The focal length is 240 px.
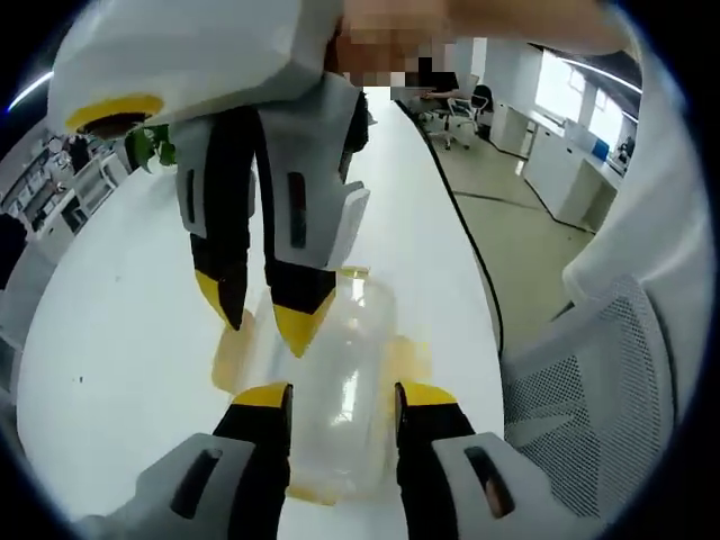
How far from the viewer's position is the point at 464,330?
240 mm

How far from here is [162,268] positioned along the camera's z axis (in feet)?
0.995

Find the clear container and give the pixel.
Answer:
[336, 372]

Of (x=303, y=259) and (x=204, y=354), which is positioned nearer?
(x=303, y=259)

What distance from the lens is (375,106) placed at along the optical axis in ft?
2.838

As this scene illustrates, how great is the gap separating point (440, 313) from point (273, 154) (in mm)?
239

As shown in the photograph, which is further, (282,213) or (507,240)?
(507,240)

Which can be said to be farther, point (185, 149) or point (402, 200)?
point (402, 200)

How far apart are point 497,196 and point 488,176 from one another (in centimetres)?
40.2

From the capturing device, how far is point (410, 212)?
1.203 ft

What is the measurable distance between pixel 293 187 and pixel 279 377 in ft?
0.649

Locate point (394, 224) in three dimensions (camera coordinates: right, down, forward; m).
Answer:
(0.059, -0.072, 0.347)

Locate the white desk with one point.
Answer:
(123, 326)

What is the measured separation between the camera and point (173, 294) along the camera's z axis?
10.70 inches

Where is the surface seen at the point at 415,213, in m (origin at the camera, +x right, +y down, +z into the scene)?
(0.098, -0.096, 0.365)

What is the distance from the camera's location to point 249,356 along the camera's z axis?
224 mm

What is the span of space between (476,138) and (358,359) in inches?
150.73

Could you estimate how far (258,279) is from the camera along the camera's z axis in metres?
0.287

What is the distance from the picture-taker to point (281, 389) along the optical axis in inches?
3.66

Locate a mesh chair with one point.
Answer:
[596,372]
